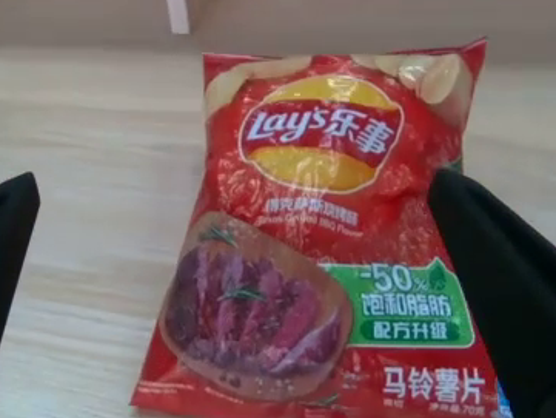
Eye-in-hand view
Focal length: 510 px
[request] If I'm looking through this camera, how far away is pixel x=285, y=71?
(A) 112 cm (B) 14 cm (C) 56 cm (D) 28 cm
[reply] (D) 28 cm
[request] Need the farther of pixel x=461, y=258 and pixel x=322, y=19 from the camera.
(A) pixel x=322, y=19 (B) pixel x=461, y=258
[reply] (A) pixel x=322, y=19
[request] Distance, pixel x=34, y=0 to pixel x=230, y=125?
(A) 22 cm (B) 12 cm (C) 43 cm
[reply] (C) 43 cm
